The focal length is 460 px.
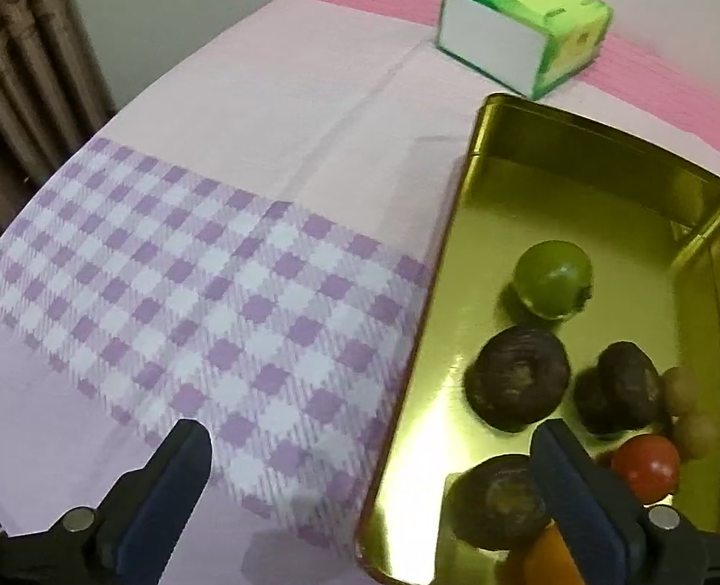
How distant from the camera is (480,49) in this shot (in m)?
0.300

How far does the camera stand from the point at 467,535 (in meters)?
0.150

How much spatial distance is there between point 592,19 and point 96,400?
41.2 centimetres

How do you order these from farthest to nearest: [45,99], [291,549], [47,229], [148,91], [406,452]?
[45,99], [148,91], [47,229], [406,452], [291,549]

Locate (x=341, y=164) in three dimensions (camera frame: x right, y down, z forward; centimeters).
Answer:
(-1.1, -7.2, 25.2)

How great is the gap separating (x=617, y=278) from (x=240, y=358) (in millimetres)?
195

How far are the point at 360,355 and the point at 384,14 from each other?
0.330 meters

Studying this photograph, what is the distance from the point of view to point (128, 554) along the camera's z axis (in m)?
0.062

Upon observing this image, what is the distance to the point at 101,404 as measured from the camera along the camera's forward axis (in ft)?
0.590

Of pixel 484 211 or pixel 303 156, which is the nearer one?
pixel 484 211

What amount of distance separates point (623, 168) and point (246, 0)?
0.598 metres

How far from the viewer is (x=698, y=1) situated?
0.983ft

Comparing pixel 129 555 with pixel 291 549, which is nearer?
pixel 129 555

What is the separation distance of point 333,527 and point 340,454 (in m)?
0.029

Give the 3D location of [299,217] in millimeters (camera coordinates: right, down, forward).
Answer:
(-31, -39, 232)

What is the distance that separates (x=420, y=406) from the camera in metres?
0.182

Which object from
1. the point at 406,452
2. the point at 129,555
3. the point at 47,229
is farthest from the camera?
the point at 47,229

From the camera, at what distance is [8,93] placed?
64.9 centimetres

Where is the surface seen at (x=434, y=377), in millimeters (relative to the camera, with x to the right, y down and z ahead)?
(32, 36, 189)

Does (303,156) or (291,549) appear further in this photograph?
(303,156)

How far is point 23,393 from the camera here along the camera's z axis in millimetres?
180

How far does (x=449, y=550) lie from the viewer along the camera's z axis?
0.153 m

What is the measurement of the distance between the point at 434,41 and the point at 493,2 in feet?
0.256
